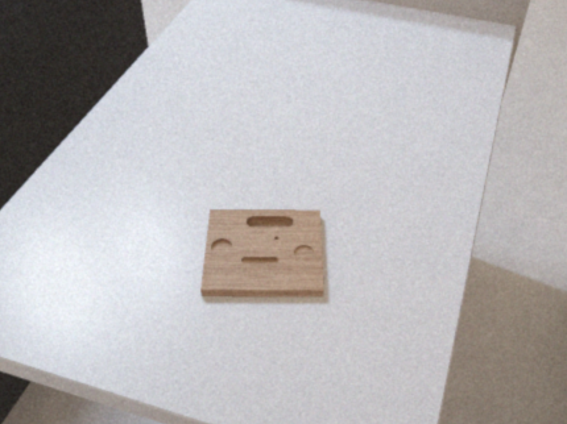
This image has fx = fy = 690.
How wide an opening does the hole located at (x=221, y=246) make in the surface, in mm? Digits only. 24
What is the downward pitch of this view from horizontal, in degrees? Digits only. 45
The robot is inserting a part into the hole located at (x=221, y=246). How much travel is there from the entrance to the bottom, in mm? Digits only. 4
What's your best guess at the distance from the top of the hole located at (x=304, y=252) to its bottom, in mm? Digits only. 3
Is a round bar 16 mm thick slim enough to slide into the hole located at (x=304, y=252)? yes
